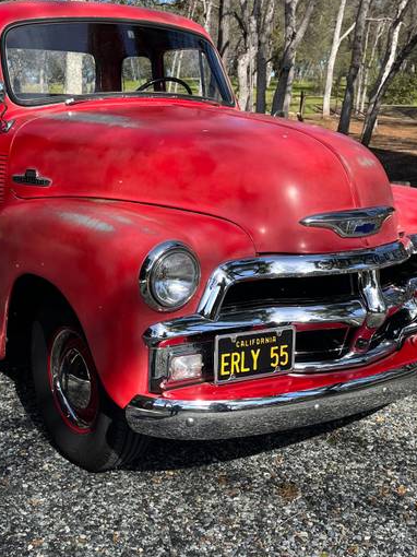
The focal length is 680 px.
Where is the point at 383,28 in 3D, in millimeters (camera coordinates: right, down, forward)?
(9736, -13921, 38930)

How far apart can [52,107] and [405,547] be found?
107 inches

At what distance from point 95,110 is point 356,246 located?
159 cm

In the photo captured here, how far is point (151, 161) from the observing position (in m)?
2.93

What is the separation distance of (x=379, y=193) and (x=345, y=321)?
0.69m

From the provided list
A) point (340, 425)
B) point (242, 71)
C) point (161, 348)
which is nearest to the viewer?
point (161, 348)

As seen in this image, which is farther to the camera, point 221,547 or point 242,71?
point 242,71

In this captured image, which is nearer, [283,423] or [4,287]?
[283,423]

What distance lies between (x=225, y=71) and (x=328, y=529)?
2925mm

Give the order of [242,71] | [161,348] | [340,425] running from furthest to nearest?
1. [242,71]
2. [340,425]
3. [161,348]

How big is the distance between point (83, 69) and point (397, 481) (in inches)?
110

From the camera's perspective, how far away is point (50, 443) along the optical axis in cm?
334

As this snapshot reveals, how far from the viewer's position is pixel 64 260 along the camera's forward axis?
2752 millimetres

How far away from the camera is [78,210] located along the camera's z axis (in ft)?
9.55

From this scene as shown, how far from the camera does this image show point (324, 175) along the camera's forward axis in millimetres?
2919

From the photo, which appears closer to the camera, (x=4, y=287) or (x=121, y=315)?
(x=121, y=315)

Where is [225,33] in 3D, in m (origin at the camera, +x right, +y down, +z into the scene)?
(0.56, -8.45, 23.70)

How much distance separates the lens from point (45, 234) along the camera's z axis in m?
2.91

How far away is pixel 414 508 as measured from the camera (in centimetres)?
303

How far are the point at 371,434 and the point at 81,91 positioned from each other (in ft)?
8.21

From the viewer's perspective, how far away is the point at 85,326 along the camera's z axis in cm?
264

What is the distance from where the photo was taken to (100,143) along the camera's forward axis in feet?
10.2

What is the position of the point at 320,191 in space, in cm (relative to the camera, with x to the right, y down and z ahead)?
(46, -36, 286)
